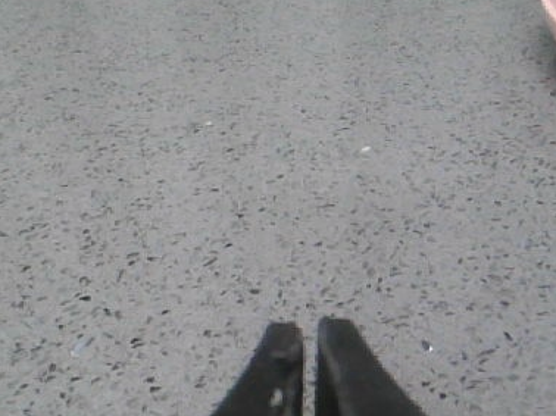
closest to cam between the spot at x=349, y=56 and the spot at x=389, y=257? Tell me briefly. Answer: The spot at x=389, y=257 is closer.
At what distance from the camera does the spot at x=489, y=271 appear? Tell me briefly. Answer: The camera is 201 millimeters from the spot at x=489, y=271.
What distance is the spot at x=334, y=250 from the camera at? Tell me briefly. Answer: It's 212 millimeters away.
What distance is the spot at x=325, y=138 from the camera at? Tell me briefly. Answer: Around 266 millimeters.
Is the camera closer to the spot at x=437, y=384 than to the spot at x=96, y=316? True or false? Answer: true
